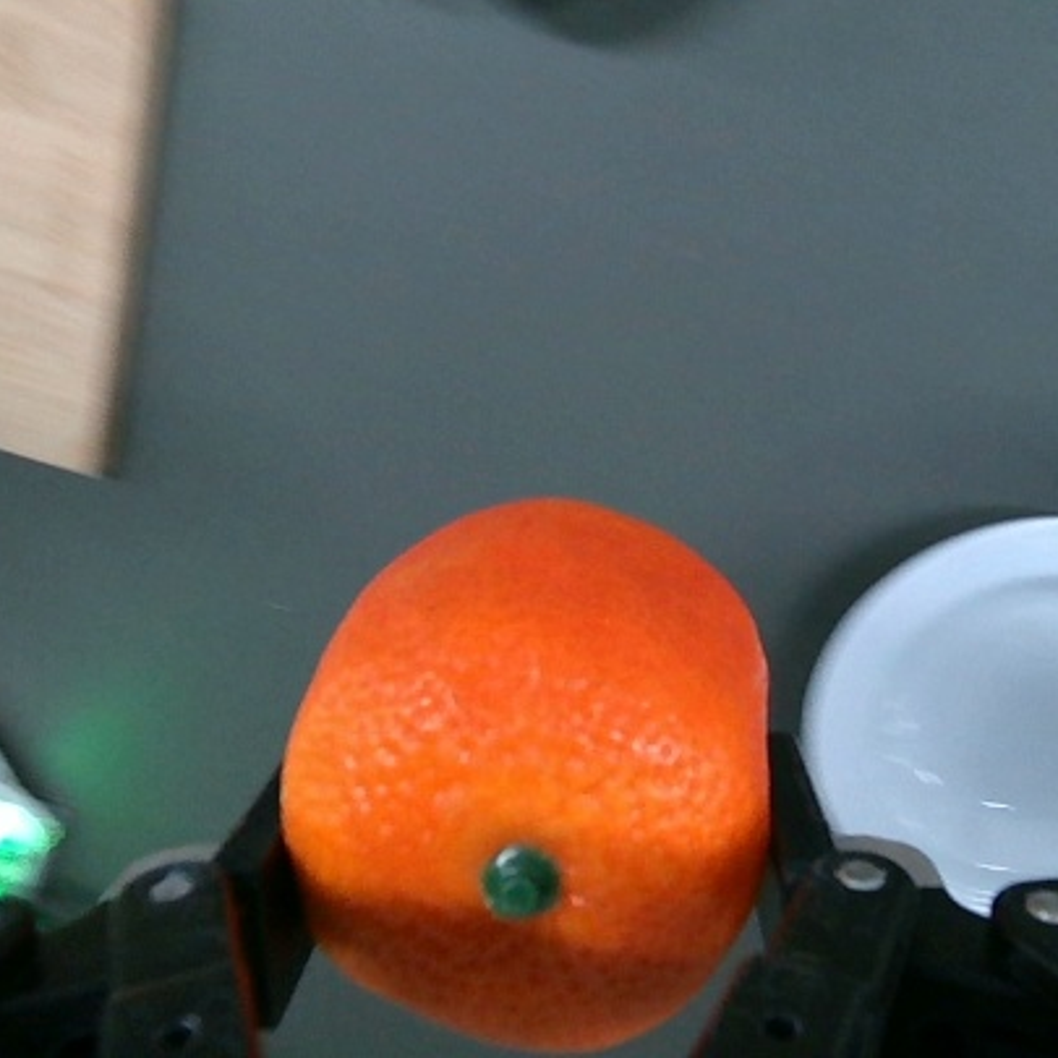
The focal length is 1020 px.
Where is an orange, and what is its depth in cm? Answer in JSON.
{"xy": [526, 790], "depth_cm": 11.6}
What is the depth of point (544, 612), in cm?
12.6
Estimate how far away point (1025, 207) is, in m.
0.43
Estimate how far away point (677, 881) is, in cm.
11.9
